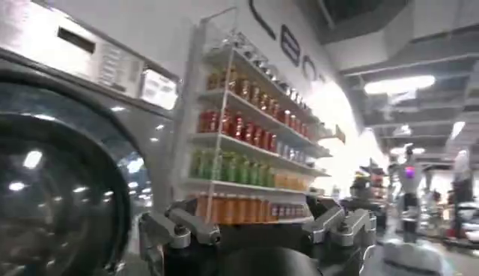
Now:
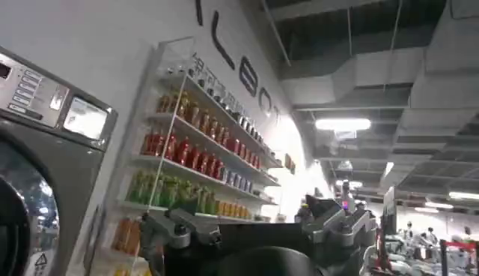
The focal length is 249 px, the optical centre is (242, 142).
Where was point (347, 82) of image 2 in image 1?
[402, 35]
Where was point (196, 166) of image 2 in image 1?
[251, 140]
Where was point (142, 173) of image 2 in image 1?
[201, 151]
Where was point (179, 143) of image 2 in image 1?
[233, 118]
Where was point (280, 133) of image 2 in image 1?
[327, 102]
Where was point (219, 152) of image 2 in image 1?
[271, 125]
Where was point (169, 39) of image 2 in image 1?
[211, 14]
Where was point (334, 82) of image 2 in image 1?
[385, 38]
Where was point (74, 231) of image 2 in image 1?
[163, 197]
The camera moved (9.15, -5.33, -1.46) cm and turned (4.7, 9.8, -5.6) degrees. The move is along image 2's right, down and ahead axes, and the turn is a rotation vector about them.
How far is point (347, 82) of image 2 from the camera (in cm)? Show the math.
In image 1: (402, 35)
Lens distortion: small
Corrected for the turn = (402, 35) rotated by (-4.7, -9.8, 5.6) degrees = (351, 79)
Shift in x = 351 − 347 = 4 px, too small to triangulate
Depth by eye ≈ 461.4 cm
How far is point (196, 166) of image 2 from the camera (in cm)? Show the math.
In image 1: (251, 140)
Lens distortion: small
Corrected for the turn = (251, 140) rotated by (-4.7, -9.8, 5.6) degrees = (207, 159)
Shift in x = 207 − 196 = 11 px
Pixels from centre = 207 − 242 = -35 px
Depth = (focal length × move right − pixels from centre × move ahead) ÷ shift = (249 × 9.15 − (-35) × (-1.46)) ÷ 11 = (2278.35 − 51.1) ÷ 11 = 2227.25 ÷ 11 = 202.5 cm
